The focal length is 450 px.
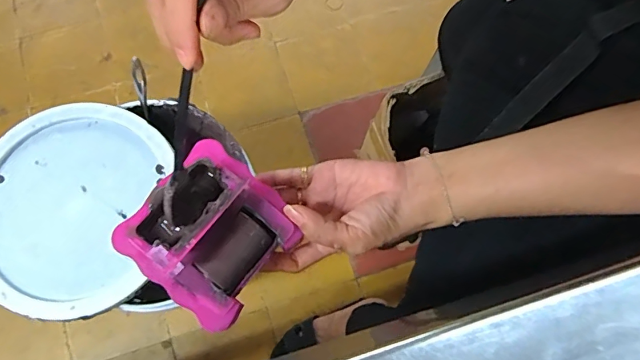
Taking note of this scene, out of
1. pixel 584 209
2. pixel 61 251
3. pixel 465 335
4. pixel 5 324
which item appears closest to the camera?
pixel 465 335

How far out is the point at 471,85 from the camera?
47.0 cm

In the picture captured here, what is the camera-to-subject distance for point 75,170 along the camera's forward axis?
0.630m

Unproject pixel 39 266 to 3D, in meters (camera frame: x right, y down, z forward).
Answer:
(-0.372, 0.114, 0.581)

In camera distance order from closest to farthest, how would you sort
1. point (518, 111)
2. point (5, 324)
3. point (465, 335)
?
point (465, 335)
point (518, 111)
point (5, 324)

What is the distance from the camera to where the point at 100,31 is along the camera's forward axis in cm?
109.3

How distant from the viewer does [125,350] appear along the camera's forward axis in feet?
2.915

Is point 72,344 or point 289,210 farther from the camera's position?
point 72,344

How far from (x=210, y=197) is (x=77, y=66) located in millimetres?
916

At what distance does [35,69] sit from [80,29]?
146 millimetres

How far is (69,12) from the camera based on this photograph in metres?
1.096

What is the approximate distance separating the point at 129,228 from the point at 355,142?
77.5cm

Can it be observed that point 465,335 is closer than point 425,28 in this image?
Yes

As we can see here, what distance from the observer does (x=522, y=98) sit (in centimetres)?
39.5

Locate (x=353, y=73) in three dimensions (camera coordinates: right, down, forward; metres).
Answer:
(0.081, -0.262, 1.109)

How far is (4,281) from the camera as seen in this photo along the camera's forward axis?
1.864 feet

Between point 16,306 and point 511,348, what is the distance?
0.597 m

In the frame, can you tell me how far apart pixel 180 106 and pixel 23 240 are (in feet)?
0.926

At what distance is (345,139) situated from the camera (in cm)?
105.4

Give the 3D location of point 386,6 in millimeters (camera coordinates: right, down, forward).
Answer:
(171, -448, 1164)

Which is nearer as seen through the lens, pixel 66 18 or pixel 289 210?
pixel 289 210

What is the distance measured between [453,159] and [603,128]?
0.313 ft

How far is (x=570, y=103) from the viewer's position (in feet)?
1.210
